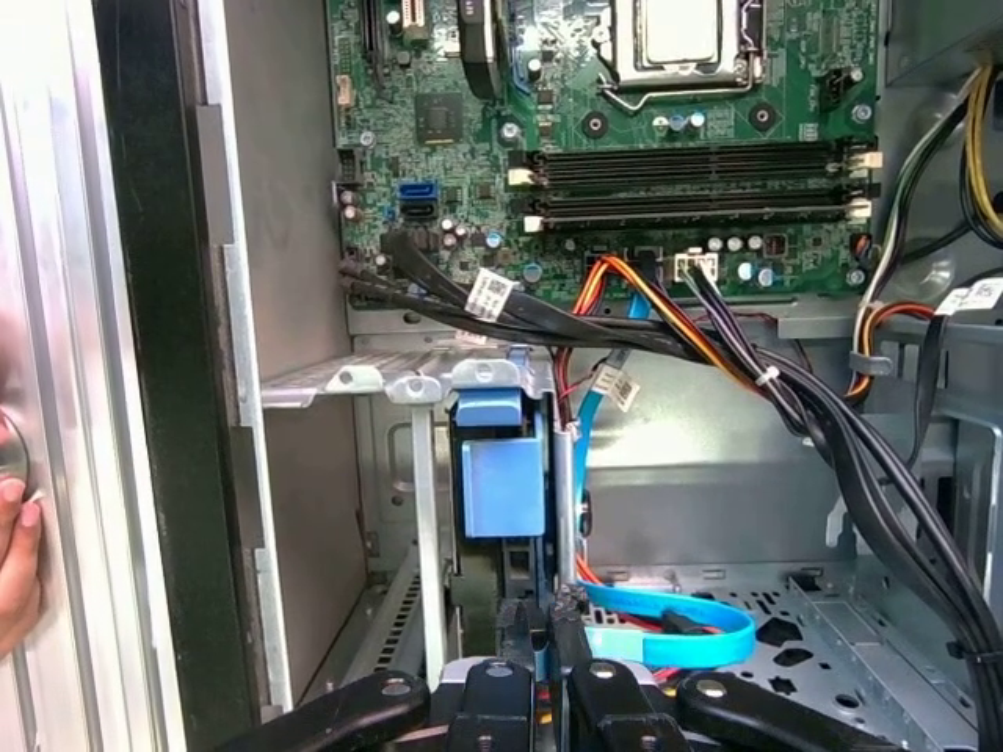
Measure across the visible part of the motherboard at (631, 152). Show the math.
Actual span ≈ 23.7 cm
Endpoints: (337, 152), (878, 152)
Span in pixels = 878 − 337 = 541 px
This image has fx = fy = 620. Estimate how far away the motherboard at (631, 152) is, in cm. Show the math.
Distance from the camera = focal length × actual span / span in pixels = 620 × 23.7 / 541 = 27.2 cm
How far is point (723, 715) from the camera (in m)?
0.100
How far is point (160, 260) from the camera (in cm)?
14.2
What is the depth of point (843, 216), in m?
0.269
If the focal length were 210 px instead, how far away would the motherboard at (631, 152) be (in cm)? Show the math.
Distance from the camera = focal length × actual span / span in pixels = 210 × 23.7 / 541 = 9.2 cm
